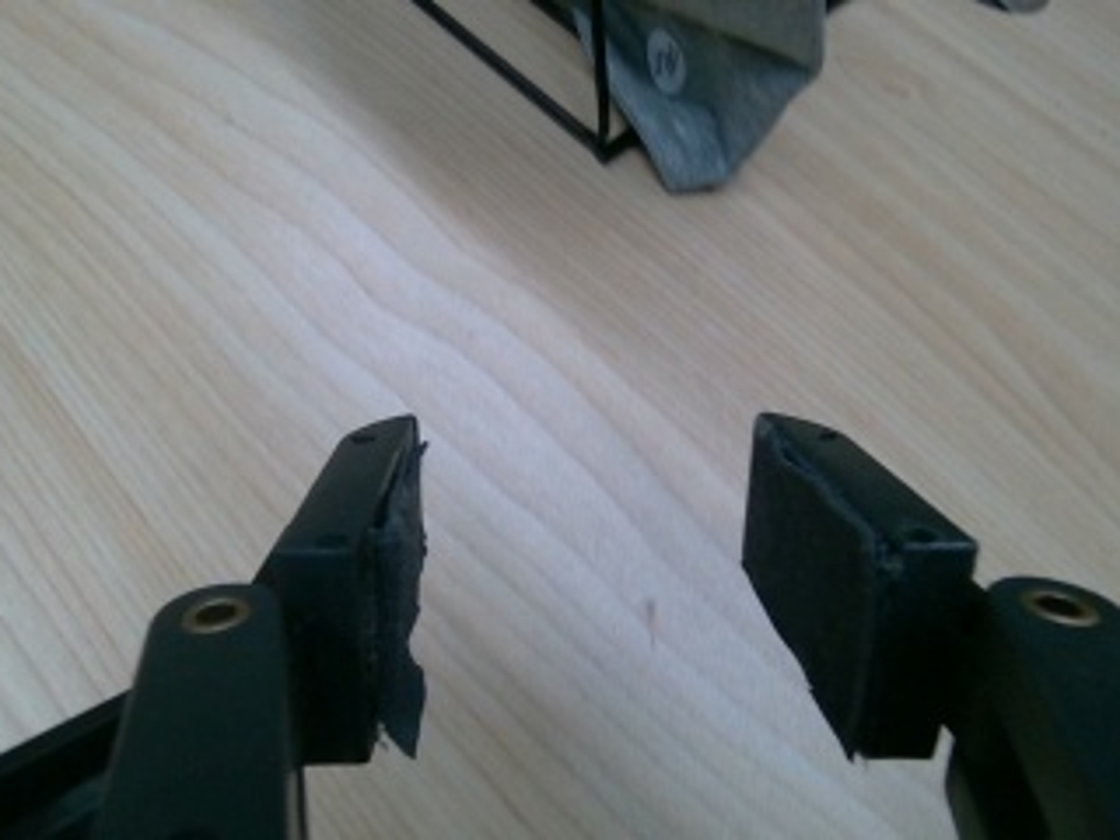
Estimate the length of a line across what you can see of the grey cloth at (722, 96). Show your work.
Actual size ≈ 4.8 cm
Edge pixels: (614, 96), (792, 96)
Size in the image = 792 − 614 = 178 px
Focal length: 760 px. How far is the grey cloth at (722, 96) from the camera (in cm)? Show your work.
Depth = focal length × actual size ÷ size in the image = 760 × 4.8 ÷ 178 = 20.5 cm
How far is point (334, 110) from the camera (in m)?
0.210
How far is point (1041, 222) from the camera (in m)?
0.236
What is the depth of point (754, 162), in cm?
22.7
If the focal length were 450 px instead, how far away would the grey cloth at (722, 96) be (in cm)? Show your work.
Depth = focal length × actual size ÷ size in the image = 450 × 4.8 ÷ 178 = 12.1 cm
